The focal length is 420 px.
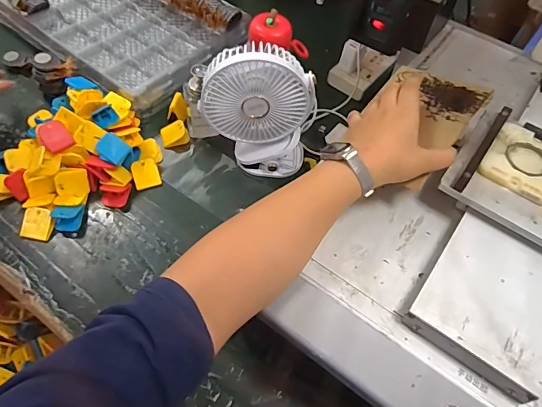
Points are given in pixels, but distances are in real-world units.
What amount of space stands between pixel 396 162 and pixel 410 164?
0.016 meters

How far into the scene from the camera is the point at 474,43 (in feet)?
2.174

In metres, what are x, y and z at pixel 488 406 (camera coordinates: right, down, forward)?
(0.185, 0.173, 0.356)

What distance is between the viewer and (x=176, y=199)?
24.73 inches

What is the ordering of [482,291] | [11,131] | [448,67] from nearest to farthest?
[482,291] < [448,67] < [11,131]

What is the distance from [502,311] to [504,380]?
60mm

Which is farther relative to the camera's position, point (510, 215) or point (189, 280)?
point (510, 215)

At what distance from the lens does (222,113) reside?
593mm

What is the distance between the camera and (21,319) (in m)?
0.640

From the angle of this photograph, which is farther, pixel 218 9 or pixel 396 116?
pixel 218 9

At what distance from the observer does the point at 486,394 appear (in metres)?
0.363

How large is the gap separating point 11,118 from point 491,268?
2.503 feet

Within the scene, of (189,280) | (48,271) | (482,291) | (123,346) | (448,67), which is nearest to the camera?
(123,346)

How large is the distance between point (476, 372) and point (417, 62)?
0.449 metres

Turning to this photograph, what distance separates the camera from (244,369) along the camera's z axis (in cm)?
50.1

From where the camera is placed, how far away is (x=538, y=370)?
35.8 cm

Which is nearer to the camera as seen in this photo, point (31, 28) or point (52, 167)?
point (52, 167)

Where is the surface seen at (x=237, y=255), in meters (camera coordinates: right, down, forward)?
(-0.030, 0.046, 0.369)

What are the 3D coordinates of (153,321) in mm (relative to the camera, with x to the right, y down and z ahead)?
(-88, 88, 313)

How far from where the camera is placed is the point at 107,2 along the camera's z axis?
831 mm

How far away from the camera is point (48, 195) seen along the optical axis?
60.6 cm

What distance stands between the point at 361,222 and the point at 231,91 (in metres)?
0.260

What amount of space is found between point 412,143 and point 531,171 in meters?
0.146
